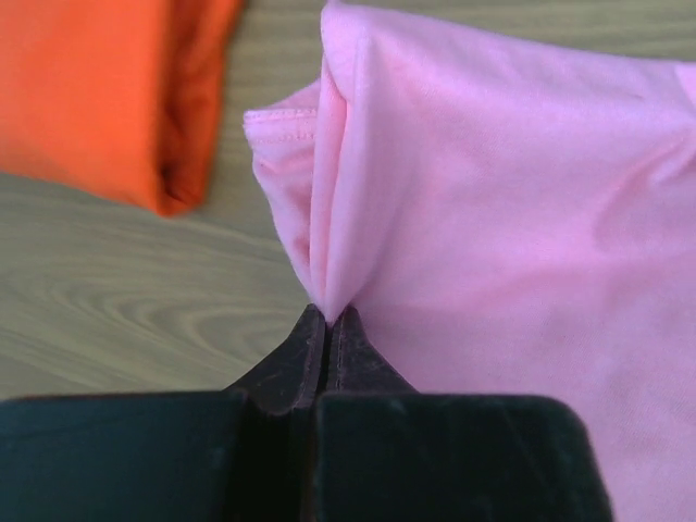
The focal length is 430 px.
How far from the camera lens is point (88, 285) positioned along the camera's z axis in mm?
265

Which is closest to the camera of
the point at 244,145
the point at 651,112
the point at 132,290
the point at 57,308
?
the point at 651,112

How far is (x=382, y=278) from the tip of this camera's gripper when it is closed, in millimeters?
21

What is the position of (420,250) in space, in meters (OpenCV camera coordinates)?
(0.025, -0.006, 0.152)

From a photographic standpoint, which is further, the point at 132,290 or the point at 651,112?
the point at 132,290

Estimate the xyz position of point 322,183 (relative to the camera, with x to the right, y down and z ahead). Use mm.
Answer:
(-9, -27, 139)

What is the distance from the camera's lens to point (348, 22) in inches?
5.28

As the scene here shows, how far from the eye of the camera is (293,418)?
0.153 ft

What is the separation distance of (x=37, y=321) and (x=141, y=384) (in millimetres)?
106

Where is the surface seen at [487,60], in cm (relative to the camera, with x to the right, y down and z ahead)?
(4.4, -6.7, 13.6)

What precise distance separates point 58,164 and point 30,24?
66 mm

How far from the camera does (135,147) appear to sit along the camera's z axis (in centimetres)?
18.2

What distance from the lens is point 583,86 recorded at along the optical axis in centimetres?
13.3

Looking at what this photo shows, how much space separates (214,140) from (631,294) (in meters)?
0.191

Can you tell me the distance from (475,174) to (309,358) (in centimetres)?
8.8

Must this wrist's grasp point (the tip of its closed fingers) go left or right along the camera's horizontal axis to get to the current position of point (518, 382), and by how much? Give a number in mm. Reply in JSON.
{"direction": "right", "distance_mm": 68}

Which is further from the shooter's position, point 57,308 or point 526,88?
point 57,308

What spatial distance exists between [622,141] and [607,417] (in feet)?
0.308

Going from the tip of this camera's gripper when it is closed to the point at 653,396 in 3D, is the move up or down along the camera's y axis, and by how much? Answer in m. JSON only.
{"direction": "down", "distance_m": 0.028}

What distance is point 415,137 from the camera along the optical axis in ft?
0.463

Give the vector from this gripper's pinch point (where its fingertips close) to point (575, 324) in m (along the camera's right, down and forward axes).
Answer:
(0.085, 0.004, 0.000)

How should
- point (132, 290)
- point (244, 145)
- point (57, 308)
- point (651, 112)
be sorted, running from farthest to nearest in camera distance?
point (57, 308) → point (132, 290) → point (244, 145) → point (651, 112)

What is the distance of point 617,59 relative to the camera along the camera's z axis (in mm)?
134

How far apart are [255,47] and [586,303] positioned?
0.588ft

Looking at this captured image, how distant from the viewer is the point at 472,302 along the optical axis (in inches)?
6.14

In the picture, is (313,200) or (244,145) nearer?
(313,200)

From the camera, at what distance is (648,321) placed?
0.469 ft
